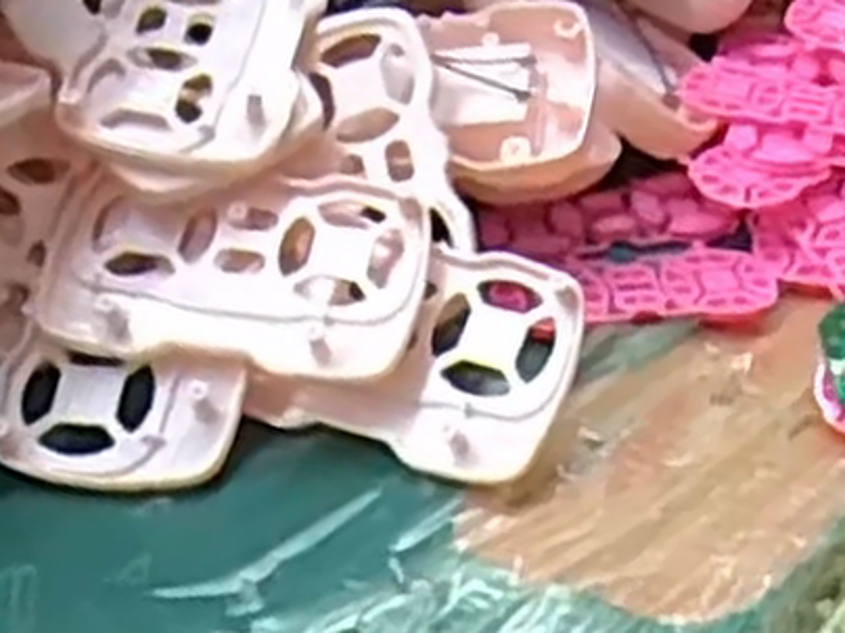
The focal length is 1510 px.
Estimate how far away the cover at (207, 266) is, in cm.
36.2
